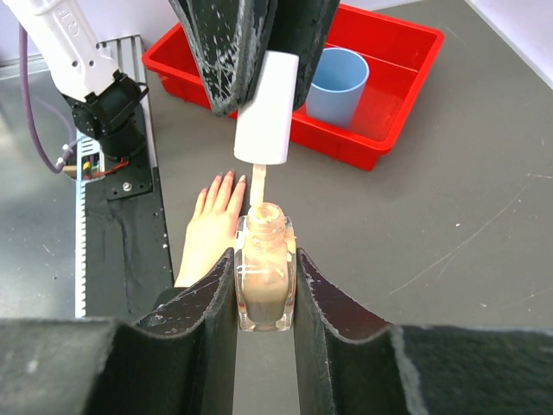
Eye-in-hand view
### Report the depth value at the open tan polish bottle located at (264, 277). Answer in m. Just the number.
0.108

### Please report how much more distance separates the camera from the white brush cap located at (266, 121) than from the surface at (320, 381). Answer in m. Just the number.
0.029

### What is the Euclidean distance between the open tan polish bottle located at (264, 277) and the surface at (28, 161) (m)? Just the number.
0.624

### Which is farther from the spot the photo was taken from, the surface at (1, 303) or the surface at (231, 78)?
surface at (1, 303)

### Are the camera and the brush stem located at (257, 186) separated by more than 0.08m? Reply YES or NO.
YES

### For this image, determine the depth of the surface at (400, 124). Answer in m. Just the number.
0.468

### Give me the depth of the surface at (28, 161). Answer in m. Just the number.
0.563

